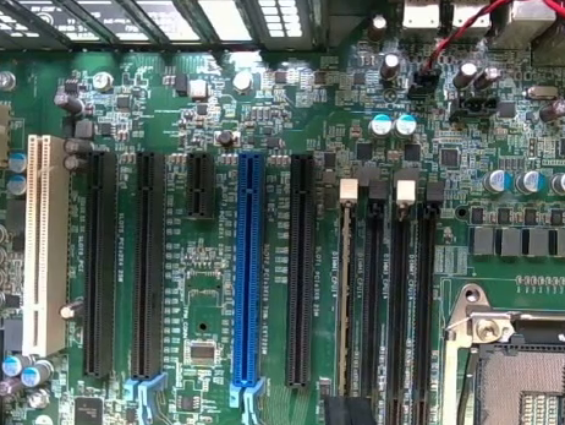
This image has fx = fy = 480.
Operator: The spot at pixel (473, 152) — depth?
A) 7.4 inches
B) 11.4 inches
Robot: A)
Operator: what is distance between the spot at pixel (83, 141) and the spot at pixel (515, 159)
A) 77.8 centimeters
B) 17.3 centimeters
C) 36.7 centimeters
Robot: B)
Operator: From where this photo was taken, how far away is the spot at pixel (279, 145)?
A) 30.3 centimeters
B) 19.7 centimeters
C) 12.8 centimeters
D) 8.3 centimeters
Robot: B)
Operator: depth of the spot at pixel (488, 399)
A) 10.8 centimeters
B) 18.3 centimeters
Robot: B)
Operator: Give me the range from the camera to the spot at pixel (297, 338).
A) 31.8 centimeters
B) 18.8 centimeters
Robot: B)
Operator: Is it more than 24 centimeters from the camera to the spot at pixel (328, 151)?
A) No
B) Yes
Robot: A)
